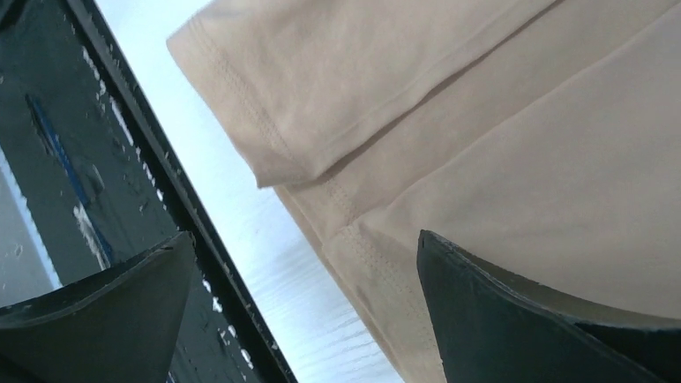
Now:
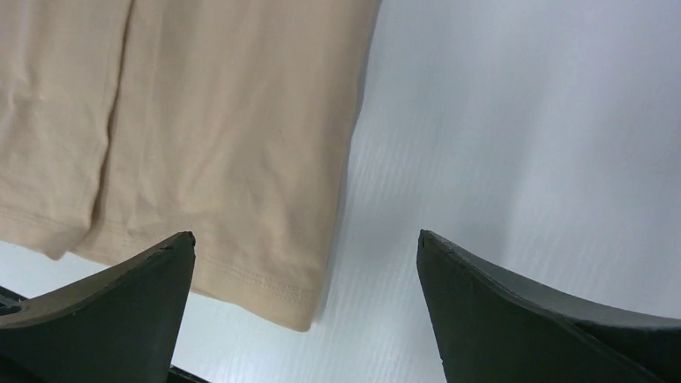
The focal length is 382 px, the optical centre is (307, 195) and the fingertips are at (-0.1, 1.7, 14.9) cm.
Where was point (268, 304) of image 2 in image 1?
out of view
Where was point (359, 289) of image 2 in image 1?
out of view
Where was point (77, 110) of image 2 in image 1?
[407, 34]
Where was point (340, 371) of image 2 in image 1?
out of view
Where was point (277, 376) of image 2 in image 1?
out of view
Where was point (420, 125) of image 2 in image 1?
out of view
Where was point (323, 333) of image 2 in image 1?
out of view
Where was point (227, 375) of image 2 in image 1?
out of view
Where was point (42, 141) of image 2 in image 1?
[333, 33]
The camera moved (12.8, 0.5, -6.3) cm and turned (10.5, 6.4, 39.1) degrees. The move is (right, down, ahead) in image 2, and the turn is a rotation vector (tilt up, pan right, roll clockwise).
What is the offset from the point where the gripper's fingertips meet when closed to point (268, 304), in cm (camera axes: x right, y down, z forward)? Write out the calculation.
Same point in image 1: out of view, so can't triangulate
Depth ≈ 21.3 cm
Right of the camera = (x - centre x) * depth / focal length = (268 - 307) * 21.3 / 382 = -2.2 cm
Down from the camera = (y - centre y) * depth / focal length = (304 - 195) * 21.3 / 382 = 6.1 cm
Offset = (right, down, depth) - fingertips = (-2.2, 6.1, 21.3) - (-0.1, 1.7, 14.9) = (-2.1, 4.4, 6.4) cm
Would the fingertips close on that exact spot? no
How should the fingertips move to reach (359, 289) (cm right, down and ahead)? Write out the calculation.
Same point in image 1: out of view, so can't triangulate
Depth ≈ 20.1 cm
Right of the camera = (x - centre x) * depth / focal length = (359 - 307) * 20.1 / 382 = 2.7 cm
Down from the camera = (y - centre y) * depth / focal length = (289 - 195) * 20.1 / 382 = 4.9 cm
Offset = (right, down, depth) - fingertips = (2.7, 4.9, 20.1) - (-0.1, 1.7, 14.9) = (2.8, 3.2, 5.2) cm
Would the fingertips close on that exact spot? no
